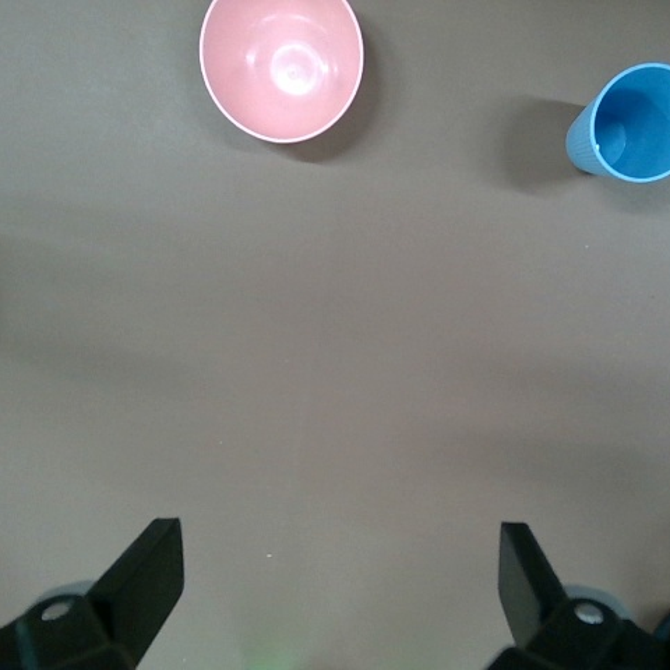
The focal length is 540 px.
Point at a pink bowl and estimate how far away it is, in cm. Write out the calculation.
Position in the image: (281, 59)
Endpoints: (203, 71), (362, 71)
Size in pixels = 362 - 203 = 159 px
Physical size ≈ 13.4 cm
Depth = focal length · physical size / size in pixels = 540 · 13.4 / 159 = 45.5 cm
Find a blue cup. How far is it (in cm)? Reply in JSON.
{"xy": [639, 129], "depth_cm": 46.7}
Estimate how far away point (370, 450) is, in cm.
57.1
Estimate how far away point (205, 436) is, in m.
0.574
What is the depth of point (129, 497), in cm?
59.5
